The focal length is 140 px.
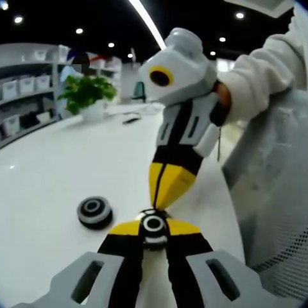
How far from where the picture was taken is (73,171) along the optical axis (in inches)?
9.70

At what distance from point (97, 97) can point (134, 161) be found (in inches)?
22.82

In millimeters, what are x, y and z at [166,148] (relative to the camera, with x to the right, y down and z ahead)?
(14, -6, 152)

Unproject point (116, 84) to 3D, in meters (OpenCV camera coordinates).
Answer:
(-1.233, -2.322, 4.001)

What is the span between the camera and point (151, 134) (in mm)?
439

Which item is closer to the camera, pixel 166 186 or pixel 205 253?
pixel 205 253

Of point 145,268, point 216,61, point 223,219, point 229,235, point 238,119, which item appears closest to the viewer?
point 145,268

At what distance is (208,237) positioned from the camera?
11.7 centimetres

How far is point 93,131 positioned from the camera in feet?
1.732

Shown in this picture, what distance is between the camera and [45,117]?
1828 mm

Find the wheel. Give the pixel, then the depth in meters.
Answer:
(153, 225), 0.122 meters

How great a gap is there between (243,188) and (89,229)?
0.780 ft

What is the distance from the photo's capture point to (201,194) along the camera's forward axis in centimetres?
18.1

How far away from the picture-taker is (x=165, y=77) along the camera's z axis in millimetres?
126

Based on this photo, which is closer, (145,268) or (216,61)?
(145,268)

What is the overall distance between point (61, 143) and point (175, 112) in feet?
1.455

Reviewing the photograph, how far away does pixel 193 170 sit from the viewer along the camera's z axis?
0.125m

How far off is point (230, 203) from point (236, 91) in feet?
0.513
